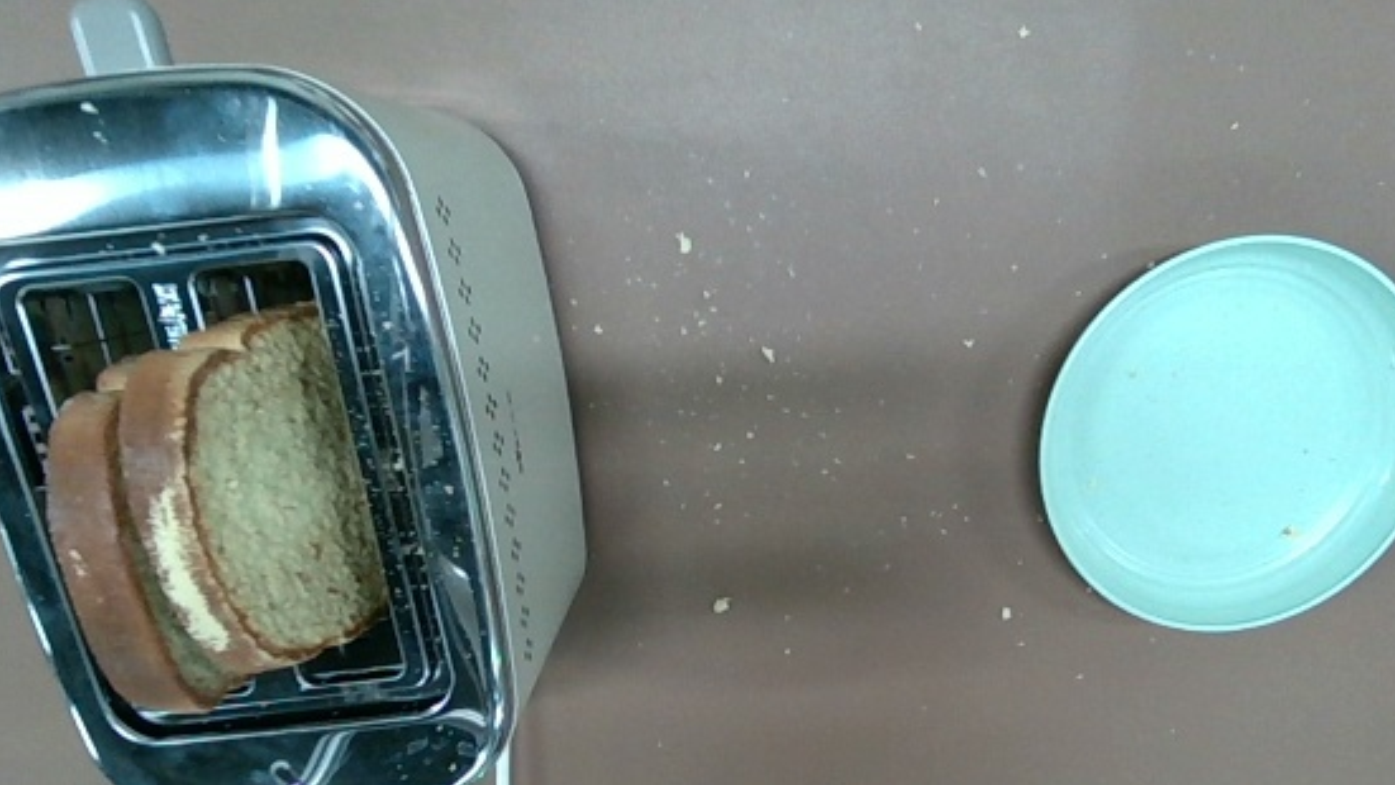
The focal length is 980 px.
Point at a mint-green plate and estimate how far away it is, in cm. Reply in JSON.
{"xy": [1239, 439], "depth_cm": 49.7}
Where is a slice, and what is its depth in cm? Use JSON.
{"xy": [148, 659], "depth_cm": 27.7}
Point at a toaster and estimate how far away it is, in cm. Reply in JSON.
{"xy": [148, 198], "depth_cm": 28.0}
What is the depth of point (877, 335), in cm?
48.1
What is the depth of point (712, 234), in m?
0.464
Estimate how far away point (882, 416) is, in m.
0.492
